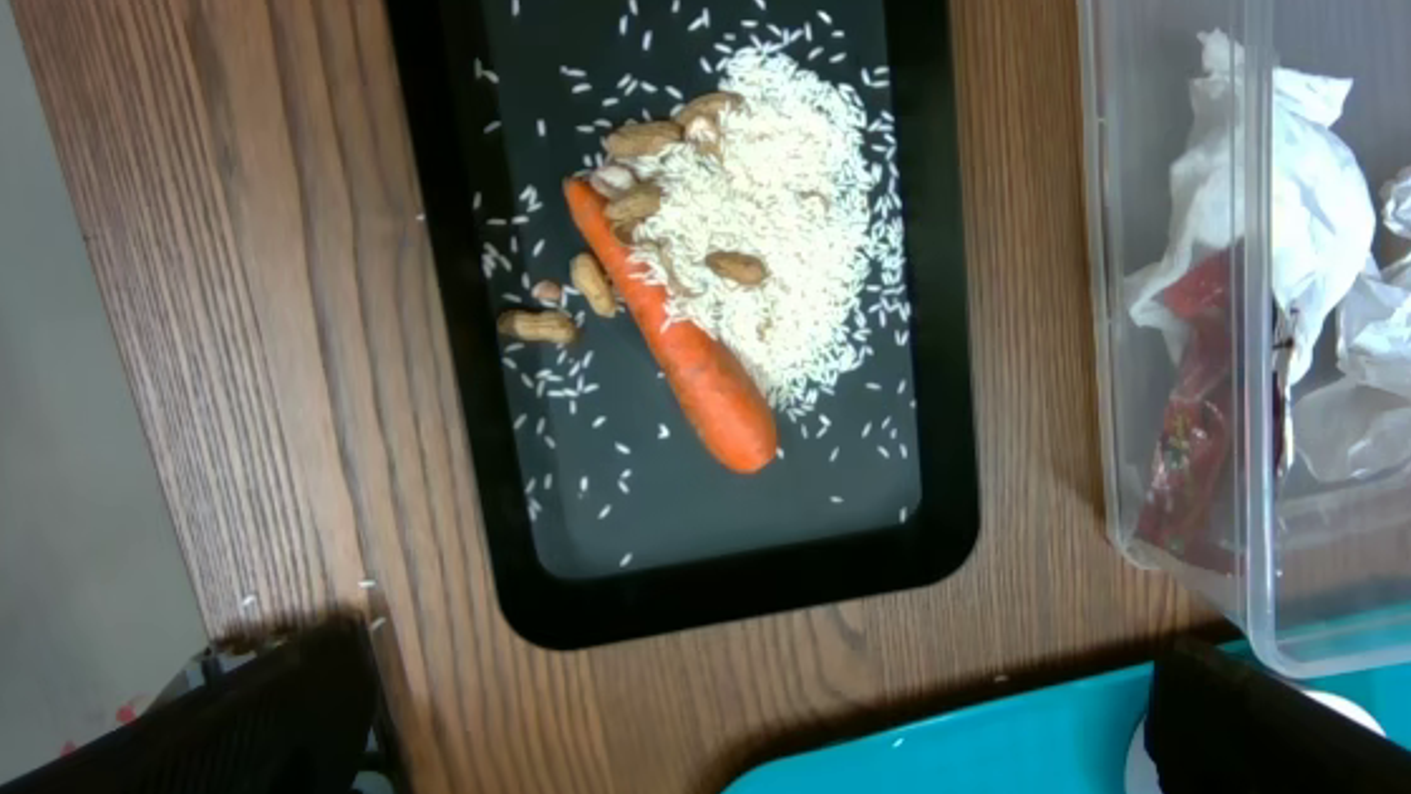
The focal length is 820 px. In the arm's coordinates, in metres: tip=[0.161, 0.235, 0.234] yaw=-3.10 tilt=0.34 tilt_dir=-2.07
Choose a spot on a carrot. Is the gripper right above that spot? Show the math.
Carrot: at (724, 407)
Going straight down, the gripper lands at: (654, 368)
Error right in the picture ~ 0.025 m
Error up in the picture ~ -0.012 m
Picture right, in the arm's axes = (cos(yaw), sin(yaw)) = (cos(-3.10), sin(-3.10)) = (-0.999, -0.042)
Picture up, in the arm's axes = (-sin(yaw), cos(yaw)) = (0.042, -0.999)
Move = error right * picture right + error up * picture up = 0.025 * (-0.999, -0.042) + (-0.012) * (0.042, -0.999) = (-0.025, 0.011) m
Goal = tip + move = (0.161, 0.235) + (-0.025, 0.011) = (0.136, 0.246) m
Distance to move = sqrt((-0.025)**2 + 0.011**2) = 0.027 m
Lined up (within 0.02 m)? 0.027 >= 0.02, so no
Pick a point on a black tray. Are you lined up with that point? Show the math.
Black tray: at (719, 545)
Going straight down, the gripper lands at: (654, 368)
Error right in the picture ~ 0.026 m
Error up in the picture ~ -0.077 m
Picture right, in the arm's axes = (cos(yaw), sin(yaw)) = (cos(-3.10), sin(-3.10)) = (-0.999, -0.042)
Picture up, in the arm's axes = (-sin(yaw), cos(yaw)) = (0.042, -0.999)
Move = error right * picture right + error up * picture up = 0.026 * (-0.999, -0.042) + (-0.077) * (0.042, -0.999) = (-0.029, 0.076) m
Goal = tip + move = (0.161, 0.235) + (-0.029, 0.076) = (0.132, 0.311) m
Distance to move = sqrt((-0.029)**2 + 0.076**2) = 0.081 m
Lined up (within 0.02 m)? 0.081 >= 0.02, so no
